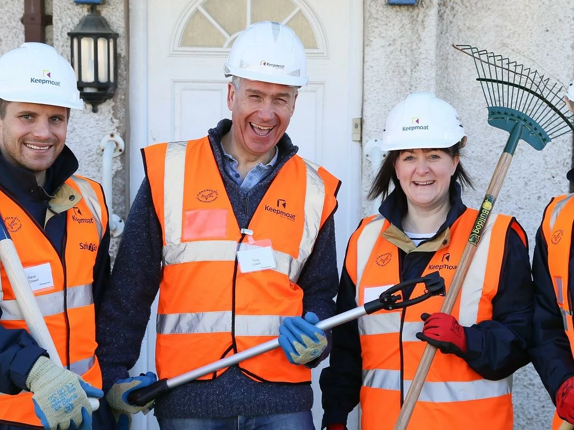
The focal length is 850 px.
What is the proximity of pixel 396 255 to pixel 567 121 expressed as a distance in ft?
2.71

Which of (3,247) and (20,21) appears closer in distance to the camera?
(3,247)

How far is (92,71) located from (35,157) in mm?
1525

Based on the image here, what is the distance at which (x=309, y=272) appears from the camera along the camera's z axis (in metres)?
3.22

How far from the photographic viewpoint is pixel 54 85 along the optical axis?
2963mm

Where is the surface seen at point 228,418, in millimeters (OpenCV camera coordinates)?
(-204, 707, 2975)

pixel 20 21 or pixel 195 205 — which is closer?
pixel 195 205

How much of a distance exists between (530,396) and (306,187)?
2.14 m

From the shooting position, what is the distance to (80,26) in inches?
171

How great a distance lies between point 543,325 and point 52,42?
2.89 m

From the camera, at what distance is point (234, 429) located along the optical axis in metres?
2.97

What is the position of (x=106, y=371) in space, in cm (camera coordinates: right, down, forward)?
(-65, 56, 310)

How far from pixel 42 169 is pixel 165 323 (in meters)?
0.69

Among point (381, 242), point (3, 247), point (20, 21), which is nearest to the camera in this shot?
point (3, 247)

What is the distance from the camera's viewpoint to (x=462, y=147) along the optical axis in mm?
3310

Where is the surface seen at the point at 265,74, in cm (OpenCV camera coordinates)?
(-8, -51, 313)

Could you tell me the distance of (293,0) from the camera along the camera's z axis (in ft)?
14.8

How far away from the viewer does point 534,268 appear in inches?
122

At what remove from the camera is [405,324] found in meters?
3.10

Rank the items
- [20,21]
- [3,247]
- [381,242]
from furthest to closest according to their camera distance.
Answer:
[20,21]
[381,242]
[3,247]

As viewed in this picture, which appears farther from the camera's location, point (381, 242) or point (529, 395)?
point (529, 395)

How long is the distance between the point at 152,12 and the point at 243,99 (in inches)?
62.5

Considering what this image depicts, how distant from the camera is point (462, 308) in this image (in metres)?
3.08
